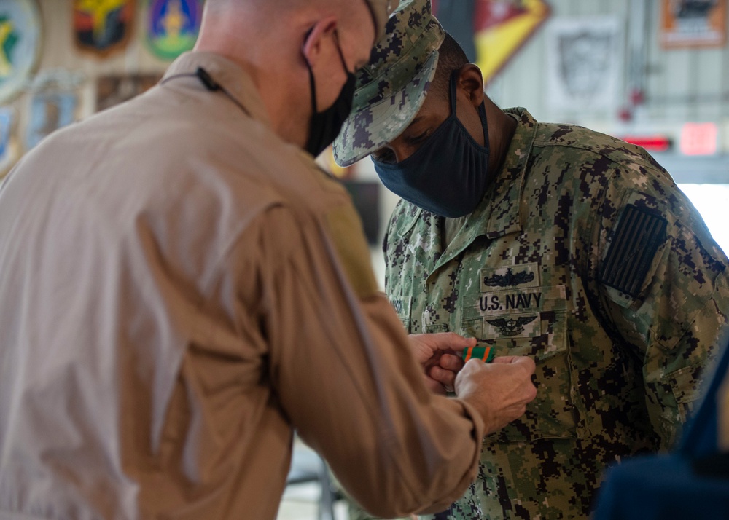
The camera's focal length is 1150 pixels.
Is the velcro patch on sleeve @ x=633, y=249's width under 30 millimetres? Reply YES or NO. NO
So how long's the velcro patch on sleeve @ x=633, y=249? 86 millimetres
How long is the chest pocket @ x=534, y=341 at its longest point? 169 millimetres
